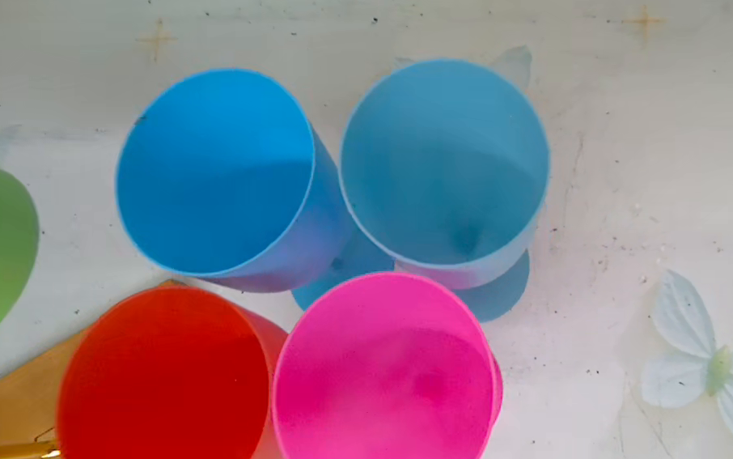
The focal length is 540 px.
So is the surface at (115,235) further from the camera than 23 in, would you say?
no

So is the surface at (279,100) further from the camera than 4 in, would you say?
yes

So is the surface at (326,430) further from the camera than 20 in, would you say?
no

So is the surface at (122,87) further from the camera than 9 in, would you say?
yes

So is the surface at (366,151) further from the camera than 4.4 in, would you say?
yes

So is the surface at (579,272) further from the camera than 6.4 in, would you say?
yes

